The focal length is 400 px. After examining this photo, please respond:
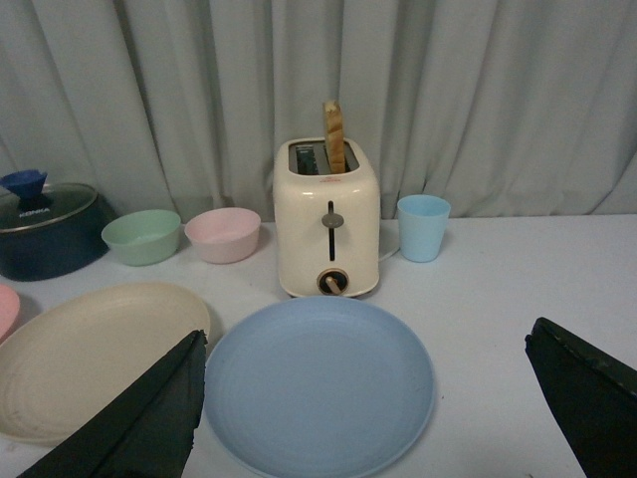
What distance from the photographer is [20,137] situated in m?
0.62

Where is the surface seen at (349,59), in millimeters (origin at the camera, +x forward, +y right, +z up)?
(553, 43, 259)

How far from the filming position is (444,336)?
0.47 meters

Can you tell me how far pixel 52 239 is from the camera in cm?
56.5

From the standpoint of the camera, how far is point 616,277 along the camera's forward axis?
1.825ft

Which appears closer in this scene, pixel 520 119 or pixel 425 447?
pixel 425 447

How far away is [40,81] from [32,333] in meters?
0.37

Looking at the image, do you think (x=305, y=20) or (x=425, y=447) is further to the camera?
(x=305, y=20)

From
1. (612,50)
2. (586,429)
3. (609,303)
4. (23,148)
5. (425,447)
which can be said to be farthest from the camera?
(23,148)

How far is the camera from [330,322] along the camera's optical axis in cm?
48.2

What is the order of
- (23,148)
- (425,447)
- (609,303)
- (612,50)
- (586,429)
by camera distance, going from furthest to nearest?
(23,148) > (612,50) > (609,303) > (425,447) > (586,429)

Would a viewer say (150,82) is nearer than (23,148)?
Yes

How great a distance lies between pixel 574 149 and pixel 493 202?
0.15 meters

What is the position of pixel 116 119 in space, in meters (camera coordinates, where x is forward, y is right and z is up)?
(0.597, -0.306, 0.190)

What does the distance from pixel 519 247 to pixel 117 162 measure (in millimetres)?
661

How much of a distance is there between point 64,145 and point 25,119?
0.06 m

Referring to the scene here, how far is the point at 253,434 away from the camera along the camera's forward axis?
1.170ft

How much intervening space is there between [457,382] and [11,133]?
28.86 inches

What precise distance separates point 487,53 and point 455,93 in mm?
67

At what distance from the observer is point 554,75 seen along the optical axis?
57.4 cm

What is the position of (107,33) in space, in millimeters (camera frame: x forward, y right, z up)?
(530, -285, 284)

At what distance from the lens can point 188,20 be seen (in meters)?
0.52

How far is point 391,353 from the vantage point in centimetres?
43.5
